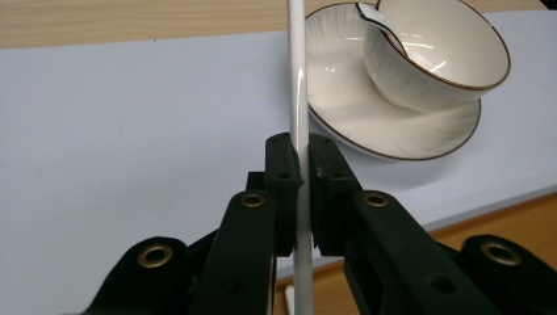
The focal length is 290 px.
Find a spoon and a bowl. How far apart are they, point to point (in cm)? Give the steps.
Spoon: pixel (369, 15), depth ≈ 19.1 cm
Bowl: pixel (434, 80), depth ≈ 20.1 cm
Difference across the image ≈ 6.4 cm
Depth difference = 20.1 − 19.1 = 1.0 cm
Total distance = √(difference across the image² + depth difference²) = √(6.4² + 1.0²) = 6.5 cm
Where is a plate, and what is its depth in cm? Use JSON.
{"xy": [392, 131], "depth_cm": 25.6}
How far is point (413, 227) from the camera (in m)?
0.065
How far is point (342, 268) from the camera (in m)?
0.196
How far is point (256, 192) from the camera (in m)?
0.078
